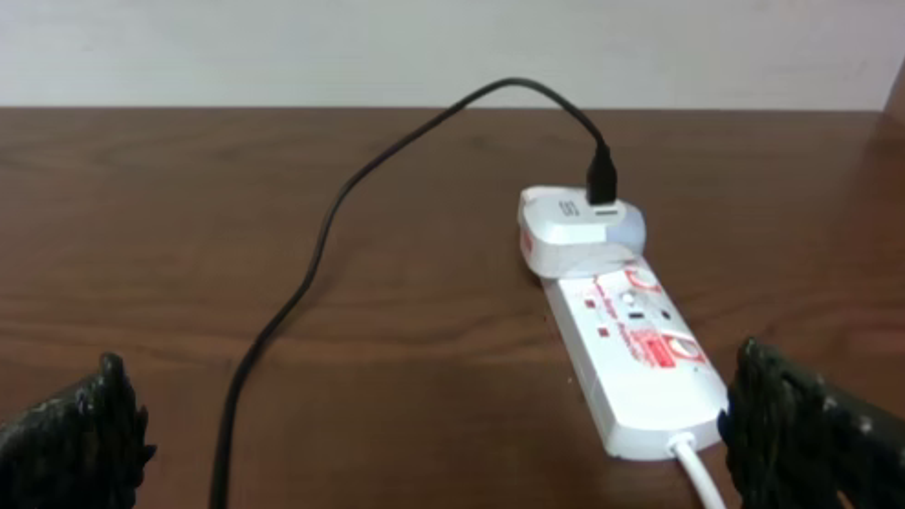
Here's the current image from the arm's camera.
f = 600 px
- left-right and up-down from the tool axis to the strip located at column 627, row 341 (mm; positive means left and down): [-103, 118]
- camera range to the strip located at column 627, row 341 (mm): 301
